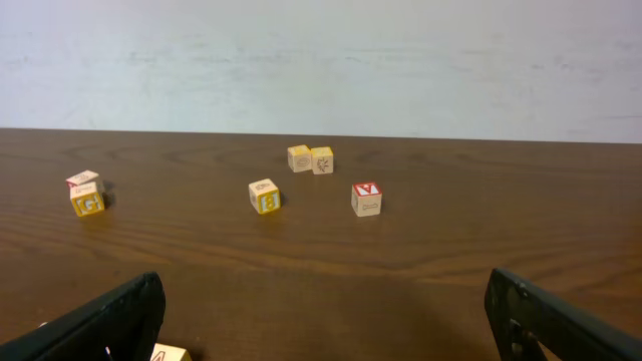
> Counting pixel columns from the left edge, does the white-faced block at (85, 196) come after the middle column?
no
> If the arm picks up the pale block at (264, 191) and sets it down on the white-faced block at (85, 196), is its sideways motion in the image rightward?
no
